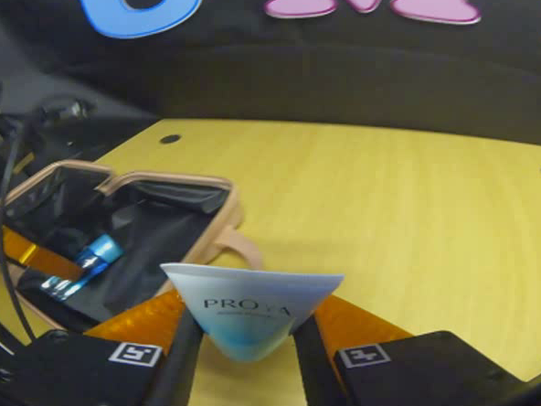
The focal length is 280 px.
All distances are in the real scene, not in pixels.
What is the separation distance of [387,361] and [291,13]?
55.5cm

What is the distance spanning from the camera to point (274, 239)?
0.372 m

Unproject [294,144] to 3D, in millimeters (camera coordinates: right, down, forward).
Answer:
(51, -133, 553)

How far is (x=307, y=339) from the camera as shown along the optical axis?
0.326 ft

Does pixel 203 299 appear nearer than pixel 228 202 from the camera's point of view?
Yes

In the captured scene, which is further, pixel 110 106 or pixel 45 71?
pixel 110 106

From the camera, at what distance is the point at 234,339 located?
108 millimetres

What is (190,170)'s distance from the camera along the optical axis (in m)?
0.521

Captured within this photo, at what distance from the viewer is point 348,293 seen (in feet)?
0.958

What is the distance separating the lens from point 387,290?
11.28 inches

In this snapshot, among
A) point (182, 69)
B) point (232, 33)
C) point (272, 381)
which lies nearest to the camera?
point (272, 381)

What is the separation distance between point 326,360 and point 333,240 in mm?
287

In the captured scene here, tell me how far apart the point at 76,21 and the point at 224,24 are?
0.412 m

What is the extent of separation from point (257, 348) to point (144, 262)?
10.16 inches

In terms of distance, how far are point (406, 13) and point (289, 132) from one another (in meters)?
0.406

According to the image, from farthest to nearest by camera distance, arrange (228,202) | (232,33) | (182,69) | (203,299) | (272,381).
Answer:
1. (182,69)
2. (232,33)
3. (228,202)
4. (272,381)
5. (203,299)

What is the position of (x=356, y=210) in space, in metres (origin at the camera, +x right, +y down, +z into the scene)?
(0.128, 0.014, 0.395)

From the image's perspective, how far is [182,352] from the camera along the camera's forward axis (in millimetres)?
81

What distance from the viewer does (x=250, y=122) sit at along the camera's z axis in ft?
2.144

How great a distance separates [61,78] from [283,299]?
2.687 ft

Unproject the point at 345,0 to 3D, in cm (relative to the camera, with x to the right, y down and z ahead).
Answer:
(14.8, -40.1, 33.6)

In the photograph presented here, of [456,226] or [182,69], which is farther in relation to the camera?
[182,69]

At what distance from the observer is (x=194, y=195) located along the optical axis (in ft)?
1.208
